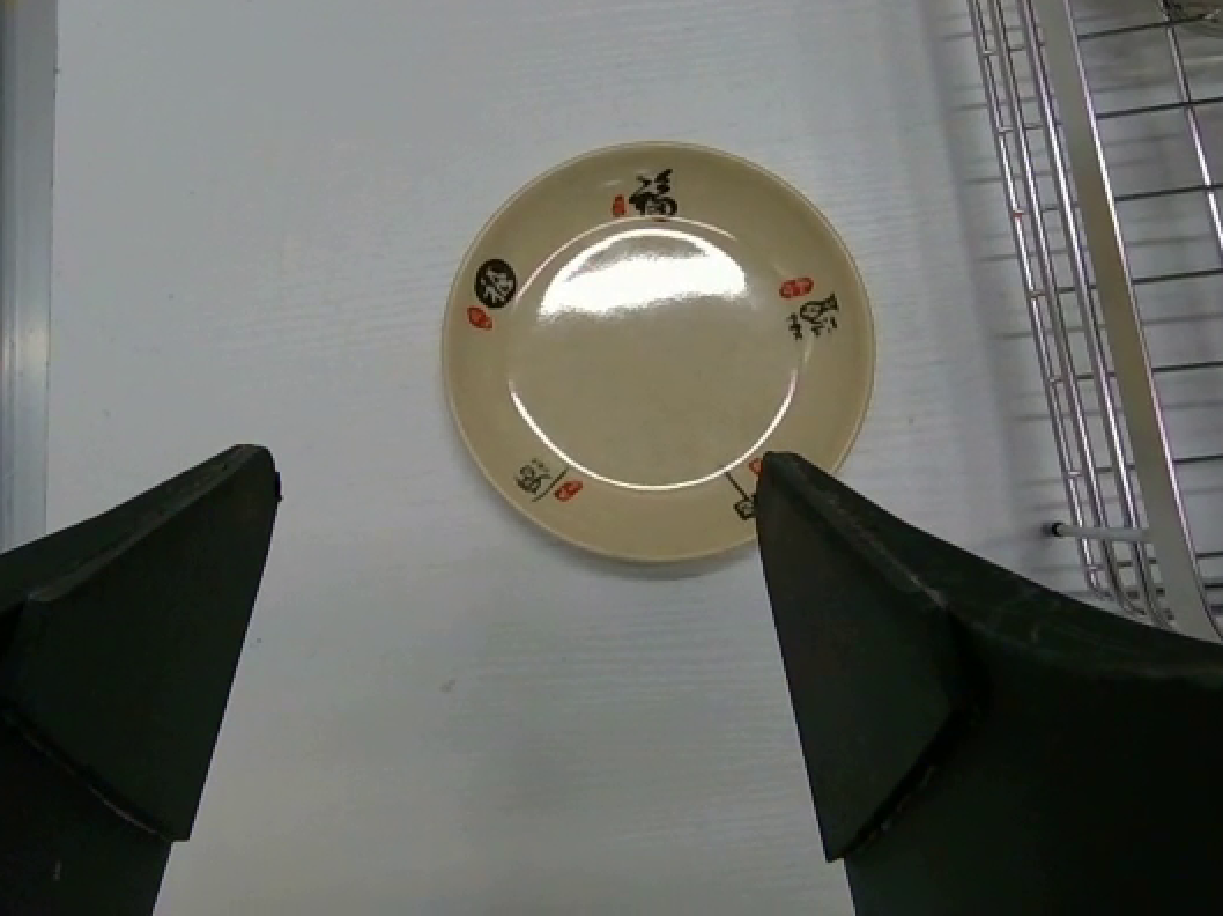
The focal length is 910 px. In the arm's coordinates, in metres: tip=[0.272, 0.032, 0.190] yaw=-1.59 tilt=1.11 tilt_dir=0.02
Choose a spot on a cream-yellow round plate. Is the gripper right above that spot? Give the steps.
Cream-yellow round plate: pixel (660, 324)
Where the gripper would land: (569, 528)
Gap right in the image ≈ 0.034 m
Gap up in the image ≈ 0.075 m
Image right, in the arm's axes = (cos(yaw), sin(yaw)) = (cos(-1.59), sin(-1.59)) = (-0.019, -1.000)
Image up, in the arm's axes = (-sin(yaw), cos(yaw)) = (1.000, -0.019)
Move = gap right × image right + gap up × image up = 0.034 × (-0.019, -1.000) + 0.075 × (1.000, -0.019) = (0.074, -0.035) m
Target = tip + move = (0.272, 0.032) + (0.074, -0.035) = (0.346, -0.003) m
Length of the move = √(0.074² + (-0.035)²) = 0.082 m
Lined up (within 0.02 m)? 0.082 ≥ 0.02, so no
